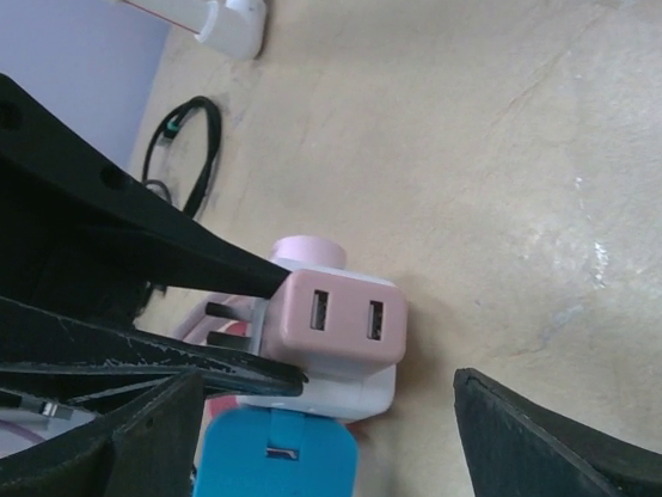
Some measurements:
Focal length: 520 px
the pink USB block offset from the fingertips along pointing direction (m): 0.014
